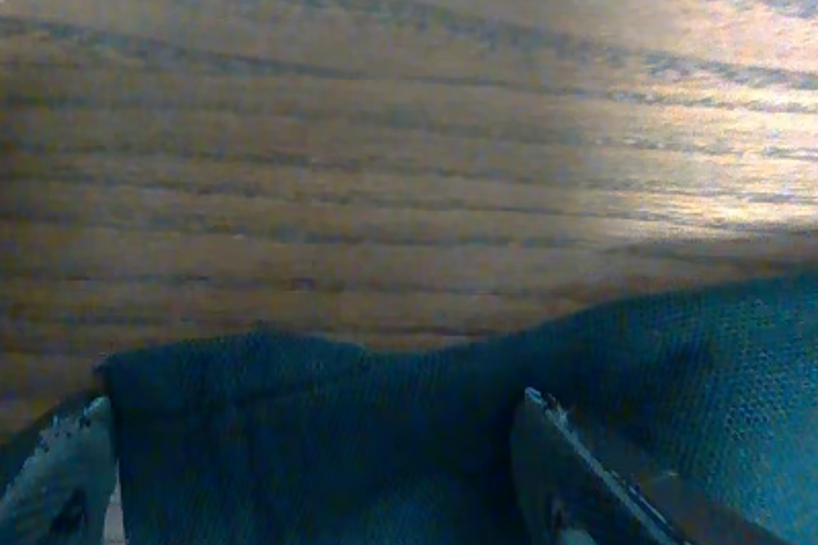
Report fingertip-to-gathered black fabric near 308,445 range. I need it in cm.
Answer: 0.5 cm
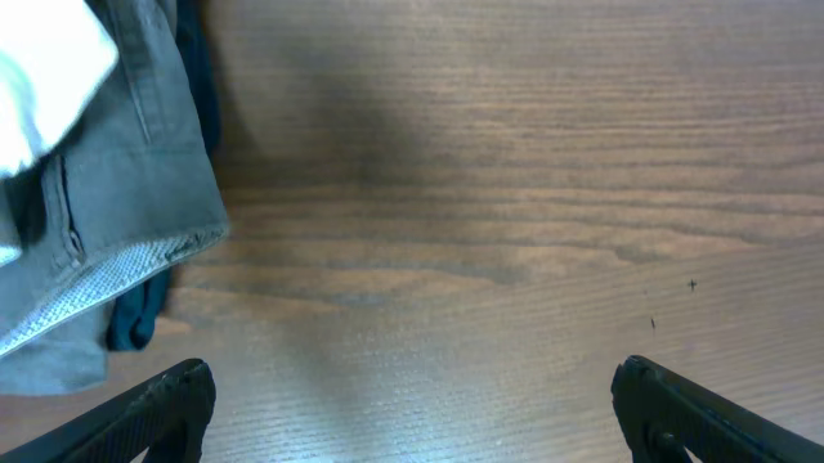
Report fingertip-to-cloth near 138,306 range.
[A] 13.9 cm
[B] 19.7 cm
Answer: A
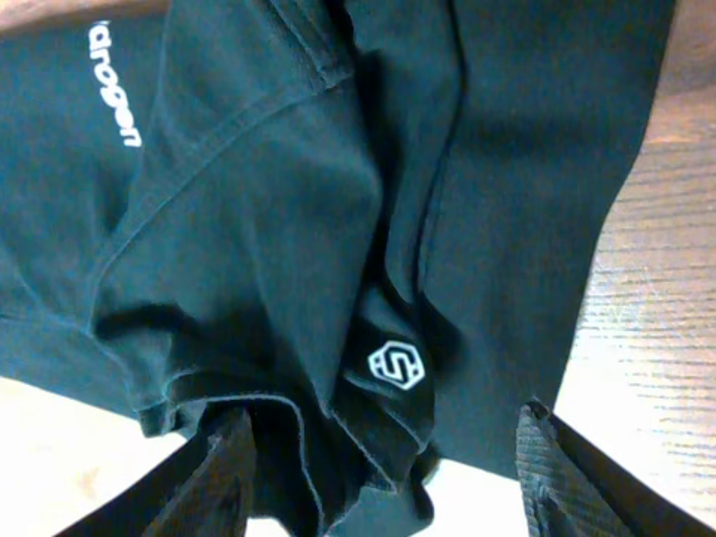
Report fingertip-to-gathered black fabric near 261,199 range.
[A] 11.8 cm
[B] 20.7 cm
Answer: A
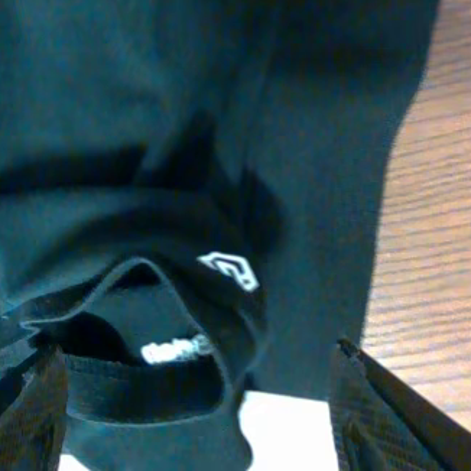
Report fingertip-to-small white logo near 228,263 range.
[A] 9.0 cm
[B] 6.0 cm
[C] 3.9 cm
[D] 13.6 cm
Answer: B
